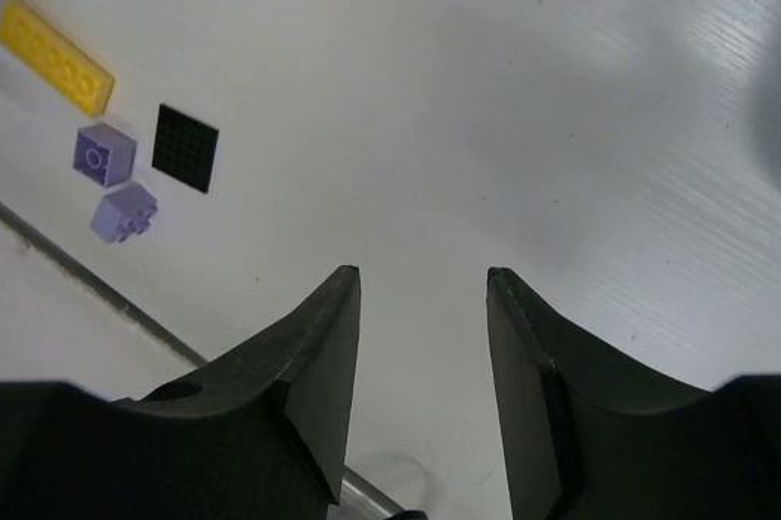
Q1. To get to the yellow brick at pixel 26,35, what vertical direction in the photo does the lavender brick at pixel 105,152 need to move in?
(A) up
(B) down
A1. A

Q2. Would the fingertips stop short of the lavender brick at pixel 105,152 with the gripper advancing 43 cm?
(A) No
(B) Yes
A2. A

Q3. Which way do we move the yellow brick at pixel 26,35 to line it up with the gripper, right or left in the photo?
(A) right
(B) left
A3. A

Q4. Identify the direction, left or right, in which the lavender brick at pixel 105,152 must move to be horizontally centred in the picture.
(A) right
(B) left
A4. A

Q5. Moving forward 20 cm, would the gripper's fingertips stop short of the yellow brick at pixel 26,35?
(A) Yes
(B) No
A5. A

